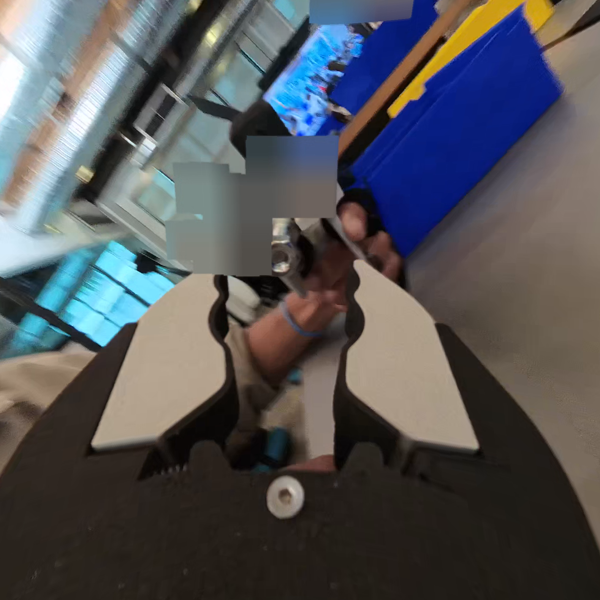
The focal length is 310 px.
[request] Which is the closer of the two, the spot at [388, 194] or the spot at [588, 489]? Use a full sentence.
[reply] Looking at the spot at [388, 194] and the spot at [588, 489], what sits nearer the lens is the spot at [588, 489].
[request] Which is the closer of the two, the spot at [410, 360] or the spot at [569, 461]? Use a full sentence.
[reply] Looking at the spot at [410, 360] and the spot at [569, 461], what sits nearer the lens is the spot at [410, 360].
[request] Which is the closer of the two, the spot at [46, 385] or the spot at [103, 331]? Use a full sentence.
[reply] Looking at the spot at [46, 385] and the spot at [103, 331], what sits nearer the lens is the spot at [46, 385].
